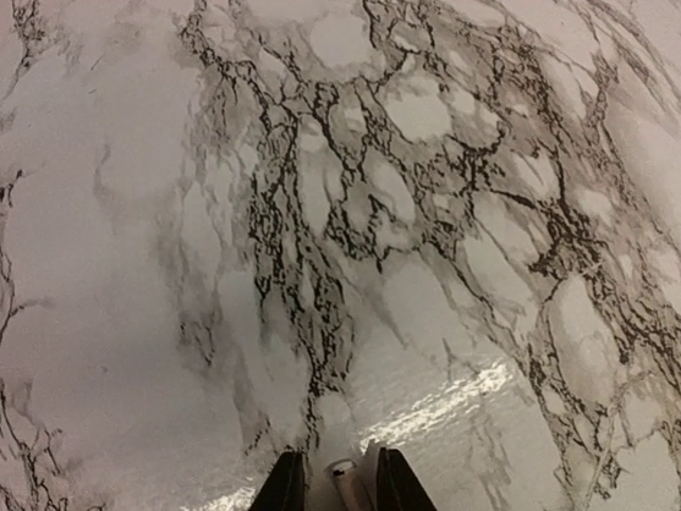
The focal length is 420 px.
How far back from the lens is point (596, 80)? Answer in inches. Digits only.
5.8
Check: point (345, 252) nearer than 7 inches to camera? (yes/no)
Yes
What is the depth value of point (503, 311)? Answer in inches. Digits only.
4.4
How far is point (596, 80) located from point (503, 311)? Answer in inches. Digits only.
4.6
